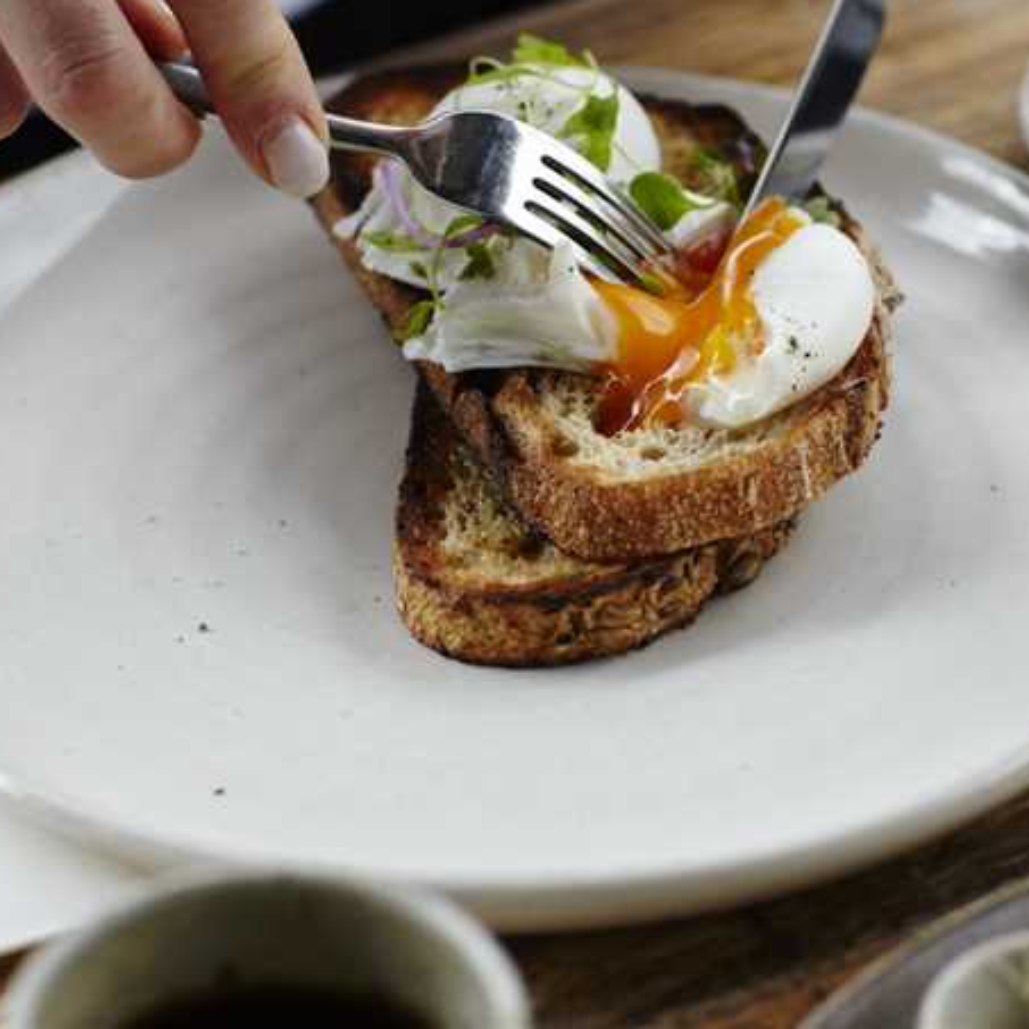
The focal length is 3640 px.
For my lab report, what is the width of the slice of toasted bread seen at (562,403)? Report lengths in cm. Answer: approx. 8.2 cm
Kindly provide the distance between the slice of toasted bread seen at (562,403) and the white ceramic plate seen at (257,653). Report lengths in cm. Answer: approx. 7.9 cm
